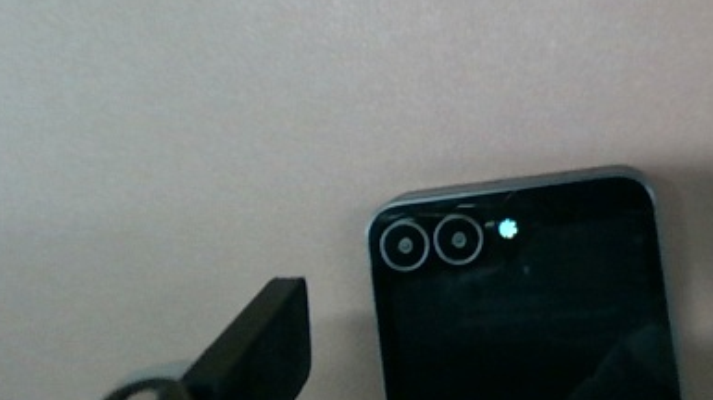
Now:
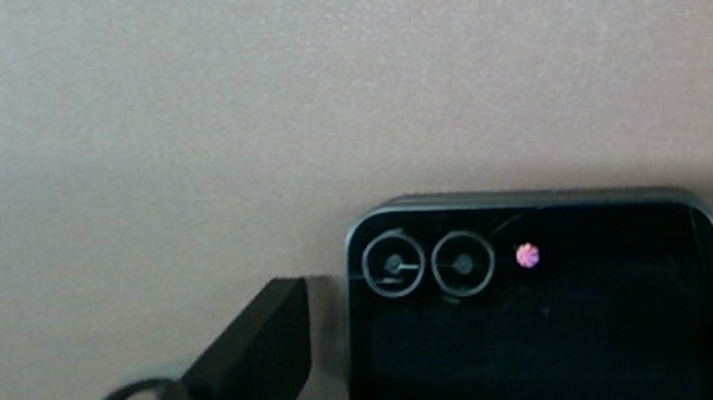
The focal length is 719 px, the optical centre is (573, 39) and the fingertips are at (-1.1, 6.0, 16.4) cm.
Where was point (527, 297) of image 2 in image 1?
[510, 261]
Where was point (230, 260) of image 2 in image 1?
[274, 257]
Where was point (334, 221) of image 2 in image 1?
[354, 218]
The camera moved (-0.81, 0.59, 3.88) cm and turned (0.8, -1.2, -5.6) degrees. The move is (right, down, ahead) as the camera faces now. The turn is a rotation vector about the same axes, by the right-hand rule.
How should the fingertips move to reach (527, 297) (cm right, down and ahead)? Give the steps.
In image 1: (510, 261)
Lens distortion: small
Without the rotation = (510, 261) rotated by (-0.8, 1.2, 5.6) degrees = (503, 265)
Parallax in y = 265 - 297 = -32 px
Pixels from centre = 265 - 39 = 226 px
Depth = (focal length * move down - pixels from centre * move ahead) / parallax = (719 * 0.59 - 226 * 3.88) / (-32) = (424.21 - 876.88) / (-32) = -452.67 / (-32) = 14.1 cm
Right of the camera = (x - centre x) * depth / focal length = (527 - 573) * 14.1 / 719 = -0.9 cm
Down from the camera = (y - centre y) * depth / focal length = (297 - 39) * 14.1 / 719 = 5.1 cm
Offset = (right, down, depth) - fingertips = (-0.9, 5.1, 14.1) - (-1.1, 6.0, 16.4) = (0.2, -0.9, -2.3) cm
Between the fingers? maybe
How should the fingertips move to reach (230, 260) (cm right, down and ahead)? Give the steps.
In image 1: (274, 257)
Lens distortion: small
Without the rotation = (274, 257) rotated by (-0.8, 1.2, 5.6) degrees = (270, 237)
Parallax in x = 270 - 230 = 40 px
Pixels from centre = 270 - 573 = -303 px
Depth = (focal length * move right - pixels from centre * move ahead) / parallax = (719 * (-0.81) - (-303) * 3.88) / 40 = (-582.39 - (-1175.64)) / 40 = 593.25 / 40 = 14.8 cm
Right of the camera = (x - centre x) * depth / focal length = (230 - 573) * 14.8 / 719 = -7.1 cm
Down from the camera = (y - centre y) * depth / focal length = (260 - 39) * 14.8 / 719 = 4.5 cm
Offset = (right, down, depth) - fingertips = (-7.1, 4.5, 14.8) - (-1.1, 6.0, 16.4) = (-6.0, -1.5, -1.6) cm
Between the fingers? no
